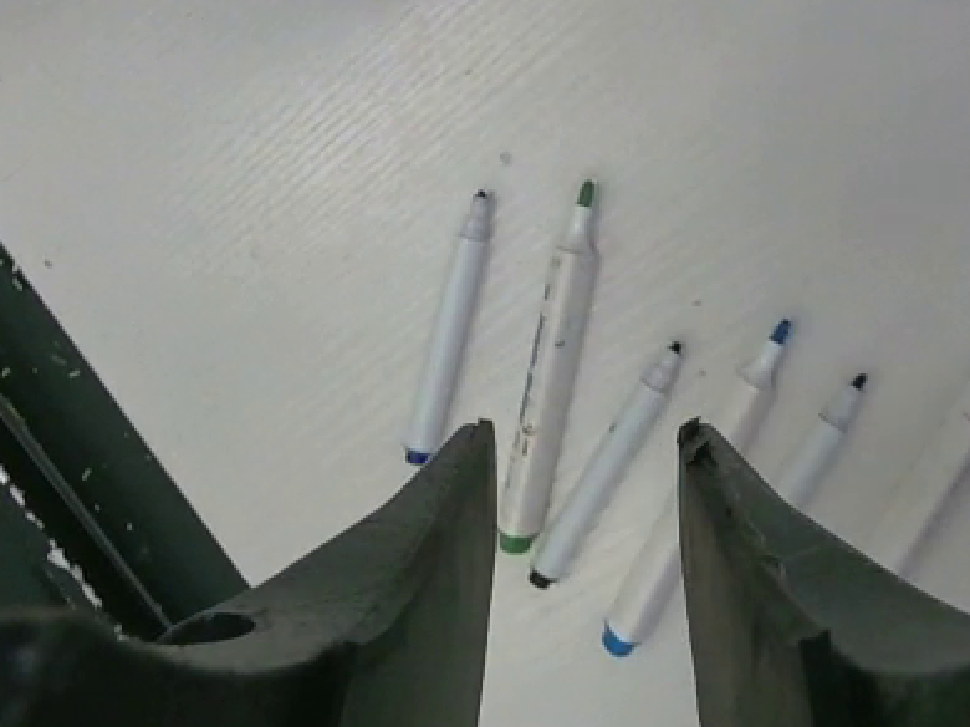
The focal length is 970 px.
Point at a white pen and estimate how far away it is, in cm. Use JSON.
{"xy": [563, 536], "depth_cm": 29.1}
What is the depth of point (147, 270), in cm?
30.5
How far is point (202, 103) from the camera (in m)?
0.295
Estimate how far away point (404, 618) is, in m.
0.077
